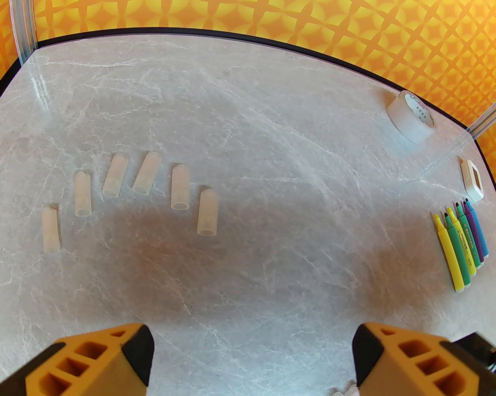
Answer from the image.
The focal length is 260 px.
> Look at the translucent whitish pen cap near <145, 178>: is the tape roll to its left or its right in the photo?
Right
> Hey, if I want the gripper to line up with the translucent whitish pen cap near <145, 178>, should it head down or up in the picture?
Up
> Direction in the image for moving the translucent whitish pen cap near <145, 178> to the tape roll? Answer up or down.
Up
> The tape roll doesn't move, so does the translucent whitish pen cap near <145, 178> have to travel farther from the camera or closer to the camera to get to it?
Farther
